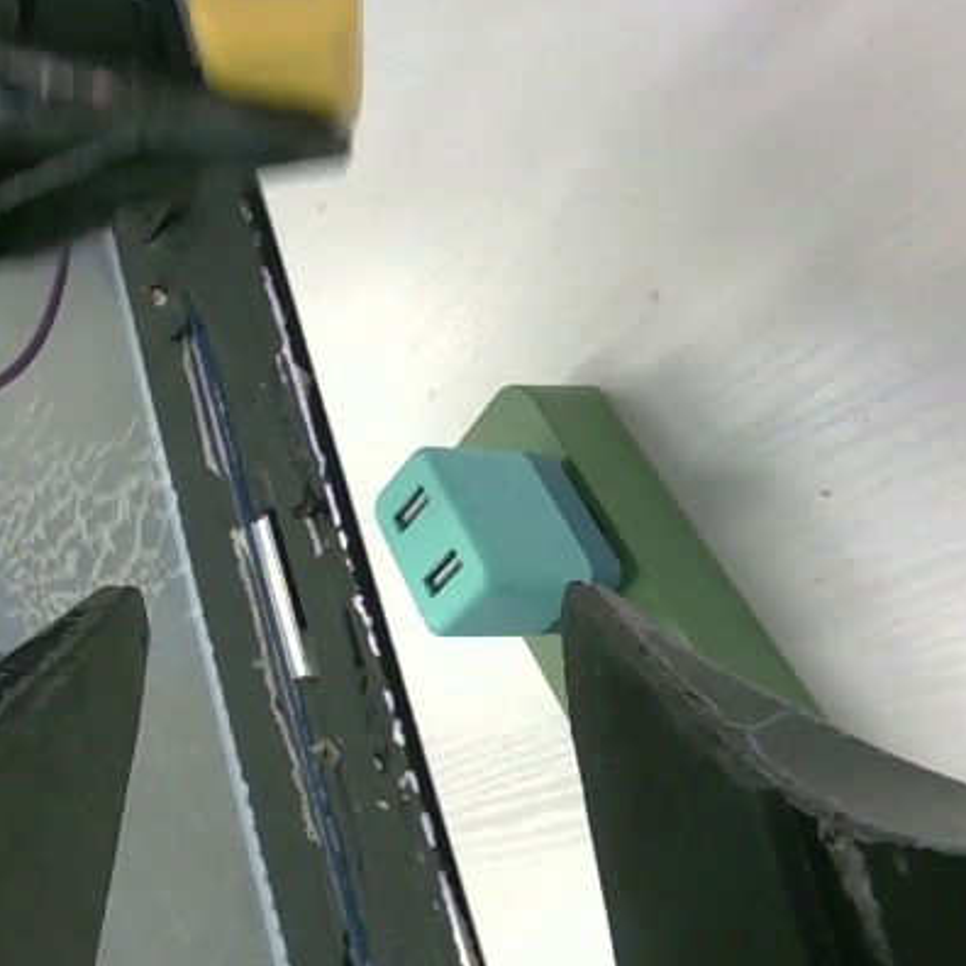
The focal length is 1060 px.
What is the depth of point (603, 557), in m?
0.25
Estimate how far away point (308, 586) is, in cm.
41.6
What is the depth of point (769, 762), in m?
0.08
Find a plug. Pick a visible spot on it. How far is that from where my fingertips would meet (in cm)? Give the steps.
Where the fingertips would meet: pixel (349, 603), depth ≈ 15.0 cm
Plug: pixel (491, 530), depth ≈ 23.1 cm
Ahead = object depth − fingertip depth = 23.1 − 15.0 = 8.1 cm
Right of the fingertips ≈ 3.0 cm
Down from the fingertips ≈ -0.7 cm
Straight-line distance = √(ahead² + right² + down²) = √(8.1² + 3.0² + (-0.7)²) = 8.7 cm
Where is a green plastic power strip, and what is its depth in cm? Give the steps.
Location: (557, 420)
Edge pixels: (503, 391), (780, 649)
Size in the image = √((780 − 503)² + (649 − 391)²) = 379 px
Real size ≈ 9.4 cm
Depth = focal length × real size / size in the image = 1060 × 9.4 / 379 = 26.3 cm
